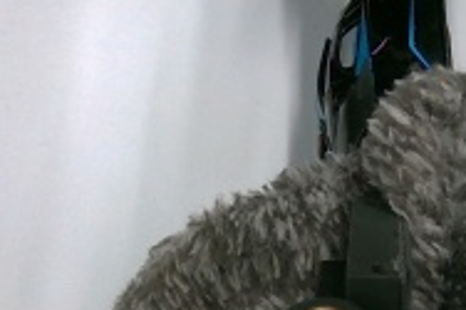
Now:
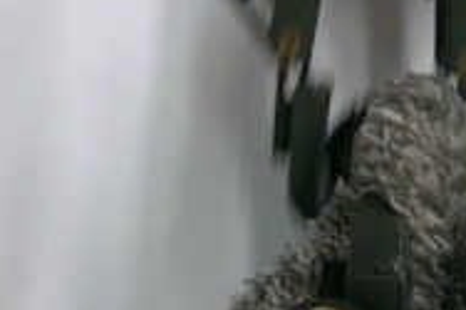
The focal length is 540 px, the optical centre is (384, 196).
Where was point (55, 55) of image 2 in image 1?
[74, 92]
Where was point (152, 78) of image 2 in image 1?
[172, 115]
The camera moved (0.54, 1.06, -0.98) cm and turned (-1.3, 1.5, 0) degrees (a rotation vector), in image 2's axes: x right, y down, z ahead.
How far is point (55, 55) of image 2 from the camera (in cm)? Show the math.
Same point in image 1: (74, 92)
Lens distortion: small
Without the rotation = (74, 92) rotated by (1.3, -1.5, 0) degrees = (53, 77)
Parallax in y = 77 − 55 = 22 px
Pixels from centre = 77 − 196 = -119 px
Depth = (focal length × move down − pixels from centre × move ahead) ÷ parallax = (540 × 1.06 − (-119) × (-0.98)) ÷ 22 = (572.4 − 116.62) ÷ 22 = 455.78 ÷ 22 = 20.7 cm
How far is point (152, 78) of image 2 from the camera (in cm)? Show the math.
Same point in image 1: (172, 115)
Lens distortion: small
Without the rotation = (172, 115) rotated by (1.3, -1.5, 0) degrees = (155, 101)
Parallax in y = 101 − 78 = 23 px
Pixels from centre = 101 − 196 = -95 px
Depth = (focal length × move down − pixels from centre × move ahead) ÷ parallax = (540 × 1.06 − (-95) × (-0.98)) ÷ 23 = (572.4 − 93.1) ÷ 23 = 479.3 ÷ 23 = 20.8 cm
